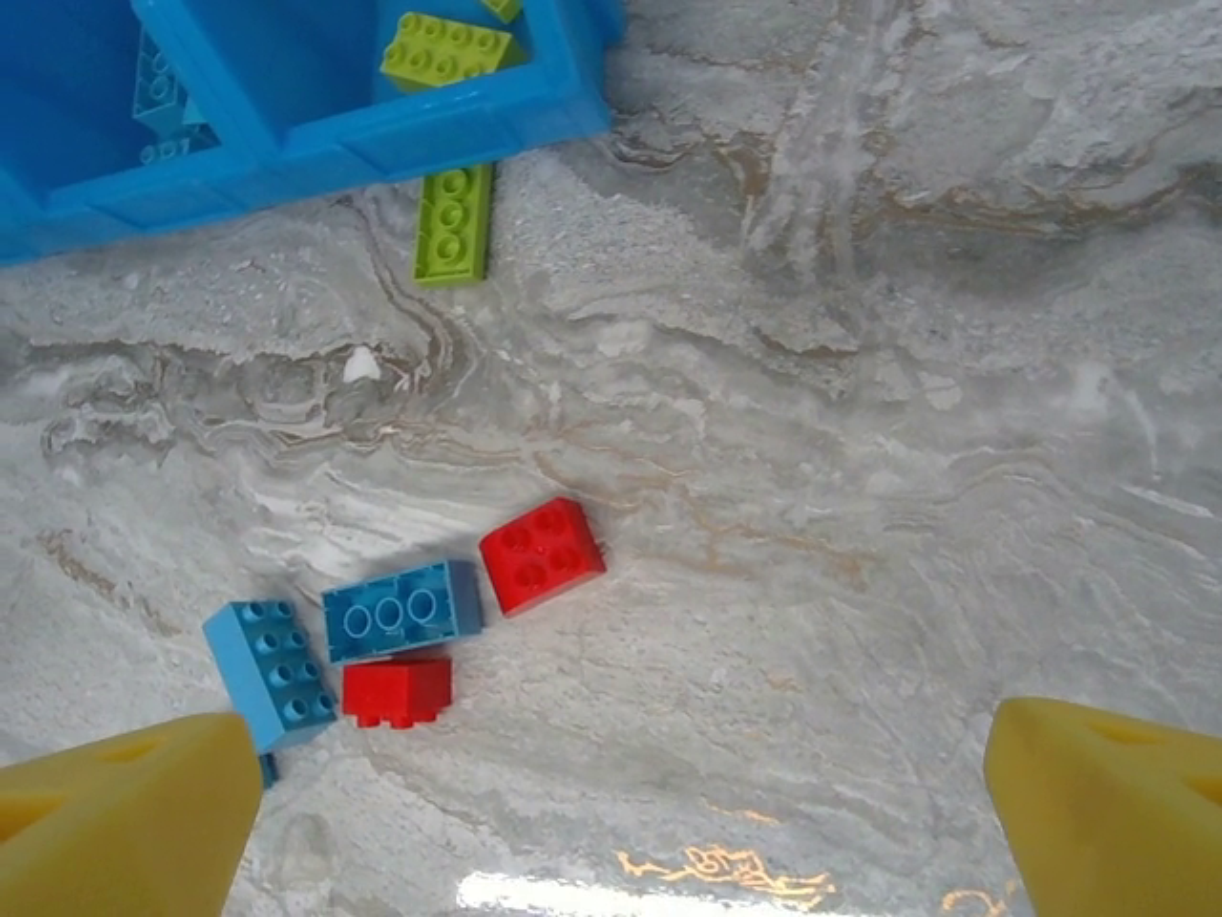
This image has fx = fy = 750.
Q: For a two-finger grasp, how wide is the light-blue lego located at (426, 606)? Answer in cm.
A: Roughly 3.1 centimeters.
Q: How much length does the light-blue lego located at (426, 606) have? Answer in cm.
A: Roughly 6.8 centimeters.
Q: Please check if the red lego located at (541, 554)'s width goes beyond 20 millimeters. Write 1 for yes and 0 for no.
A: 1
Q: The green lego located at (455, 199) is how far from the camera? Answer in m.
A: Roughly 0.343 meters.
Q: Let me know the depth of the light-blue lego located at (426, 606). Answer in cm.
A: Roughly 30.8 centimeters.
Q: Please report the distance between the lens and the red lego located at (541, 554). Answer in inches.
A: Roughly 11.4 inches.
